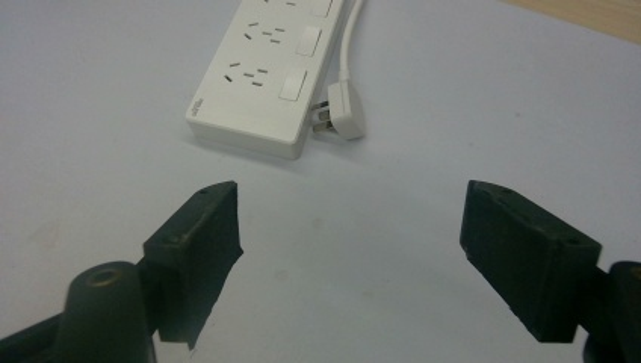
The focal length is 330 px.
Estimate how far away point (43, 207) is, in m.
0.239
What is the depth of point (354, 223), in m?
0.232
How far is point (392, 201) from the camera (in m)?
0.237
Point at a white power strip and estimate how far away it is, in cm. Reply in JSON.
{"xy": [248, 112], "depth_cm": 23.9}
